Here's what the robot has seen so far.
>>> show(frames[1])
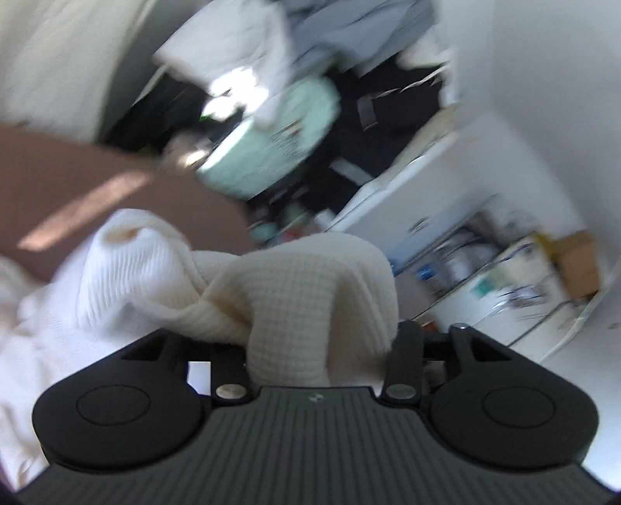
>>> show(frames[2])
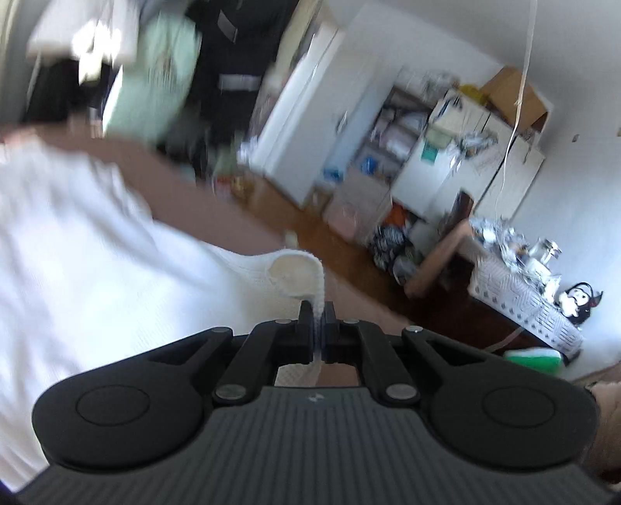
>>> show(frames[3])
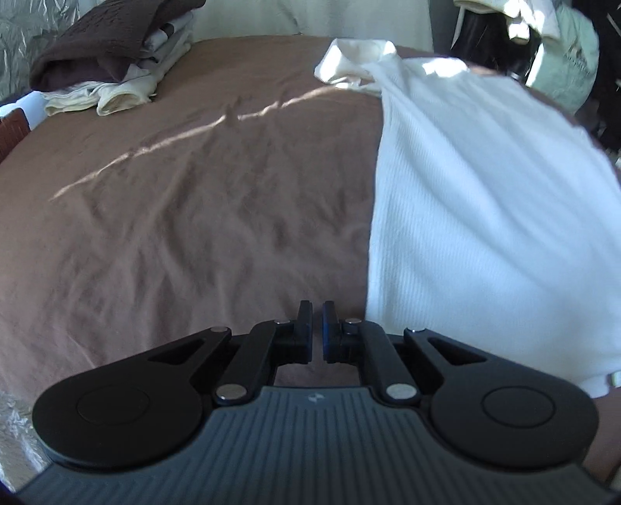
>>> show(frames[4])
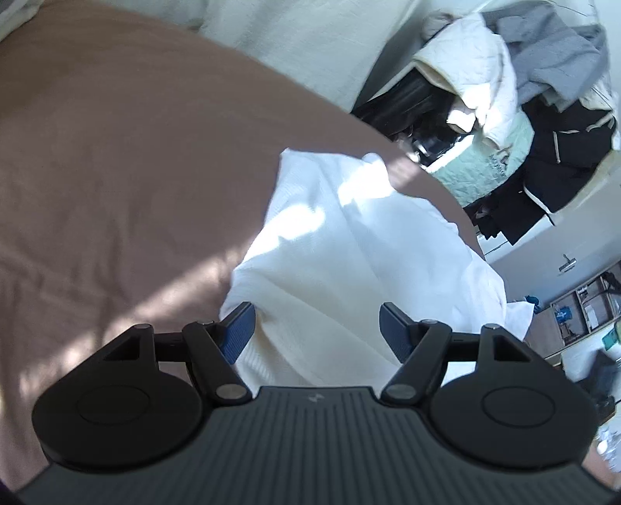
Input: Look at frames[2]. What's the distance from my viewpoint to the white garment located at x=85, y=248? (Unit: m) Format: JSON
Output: {"answer_m": 0.28}
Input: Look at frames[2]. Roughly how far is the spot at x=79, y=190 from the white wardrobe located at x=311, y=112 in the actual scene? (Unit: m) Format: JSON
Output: {"answer_m": 2.97}
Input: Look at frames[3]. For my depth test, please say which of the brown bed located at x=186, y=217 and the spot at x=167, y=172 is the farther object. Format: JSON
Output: {"answer": "spot at x=167, y=172"}
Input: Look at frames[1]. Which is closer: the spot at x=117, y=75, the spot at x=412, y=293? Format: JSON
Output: {"answer": "spot at x=117, y=75"}
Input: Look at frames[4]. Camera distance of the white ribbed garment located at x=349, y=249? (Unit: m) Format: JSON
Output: {"answer_m": 0.28}
